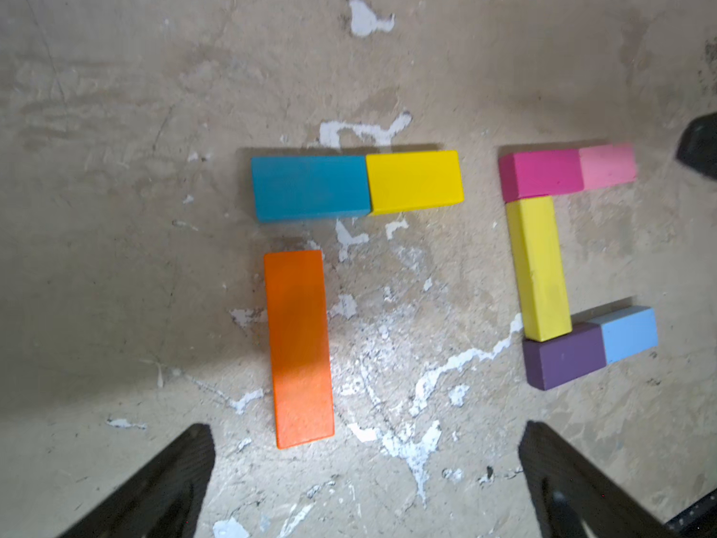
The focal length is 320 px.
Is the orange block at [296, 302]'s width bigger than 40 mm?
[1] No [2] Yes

1

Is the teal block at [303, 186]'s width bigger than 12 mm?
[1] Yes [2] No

1

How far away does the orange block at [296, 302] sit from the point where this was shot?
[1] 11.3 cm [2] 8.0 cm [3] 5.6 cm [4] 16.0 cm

4

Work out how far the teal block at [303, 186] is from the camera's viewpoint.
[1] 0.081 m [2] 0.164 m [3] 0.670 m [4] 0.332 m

2

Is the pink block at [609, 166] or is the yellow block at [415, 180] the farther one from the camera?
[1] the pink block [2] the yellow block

1

